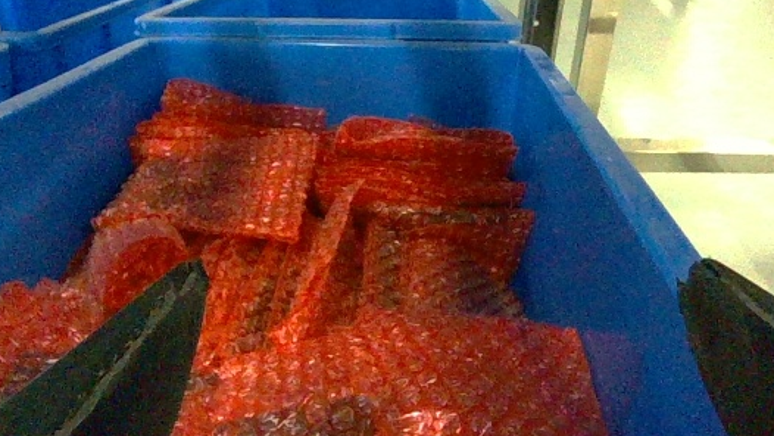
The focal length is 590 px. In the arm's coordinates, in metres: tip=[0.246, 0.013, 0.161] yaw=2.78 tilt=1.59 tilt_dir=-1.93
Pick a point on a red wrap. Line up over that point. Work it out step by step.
Red wrap: pixel (393, 368)
Spot straight below the gripper: below the picture
Error right in the picture ≈ -0.007 m
Error up in the picture ≈ 0.092 m
Picture right, in the arm's axes = (cos(yaw), sin(yaw)) = (cos(2.78), sin(2.78)) = (-0.935, 0.354)
Picture up, in the arm's axes = (-sin(yaw), cos(yaw)) = (-0.354, -0.935)
Move = error right × picture right + error up × picture up = -0.007 × (-0.935, 0.354) + 0.092 × (-0.354, -0.935) = (-0.026, -0.088) m
Target = tip + move = (0.246, 0.013) + (-0.026, -0.088) = (0.220, -0.075) m
Distance to move = √((-0.026)² + (-0.088)²) = 0.092 m
Lined up before the move (within 0.02 m)? 0.092 ≥ 0.02, so no
